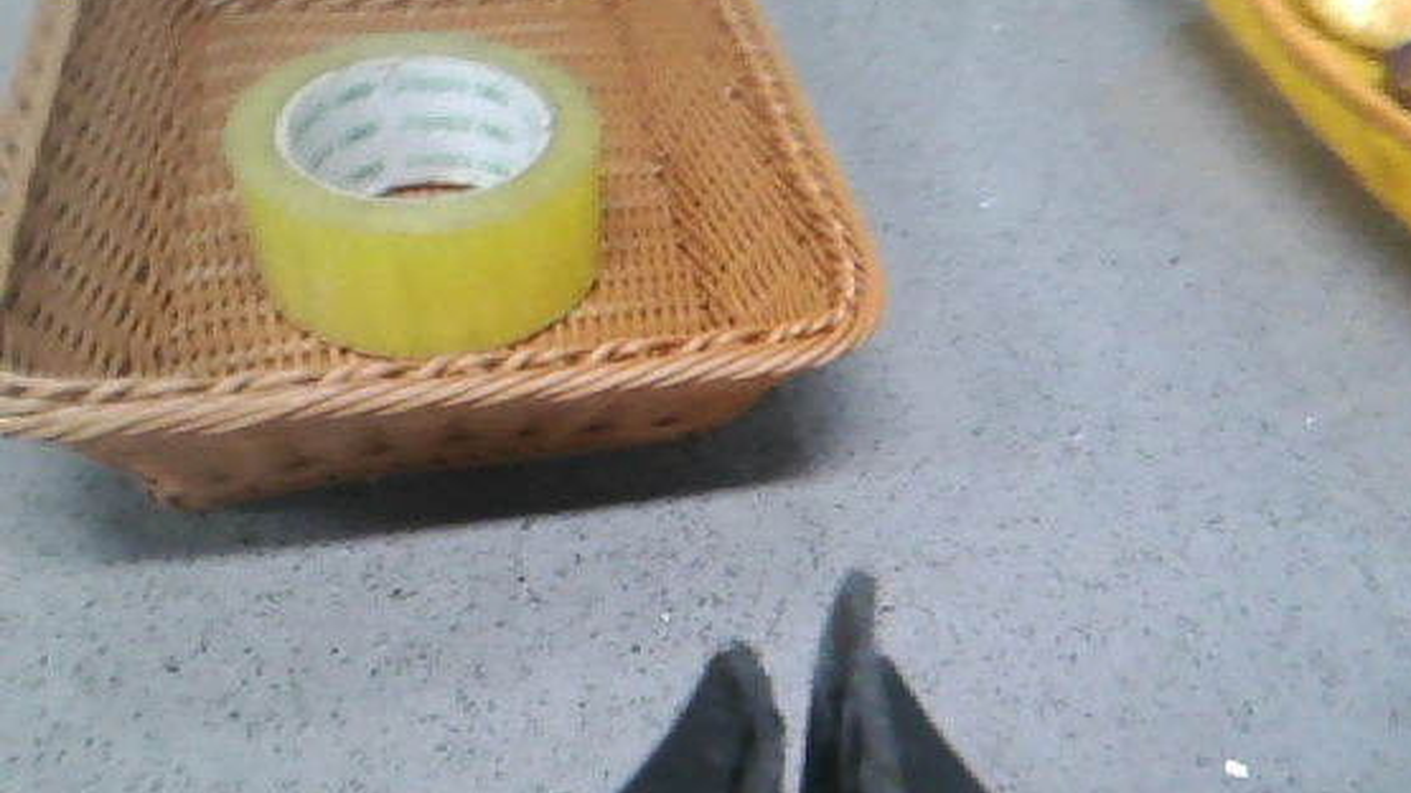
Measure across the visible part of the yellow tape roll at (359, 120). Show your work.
Actual span ~ 10.3 cm
Edges: (240, 194), (598, 194)
Apparent span = 598 - 240 = 358 px
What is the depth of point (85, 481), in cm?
36.3
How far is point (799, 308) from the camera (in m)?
0.377
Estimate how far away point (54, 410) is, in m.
0.288
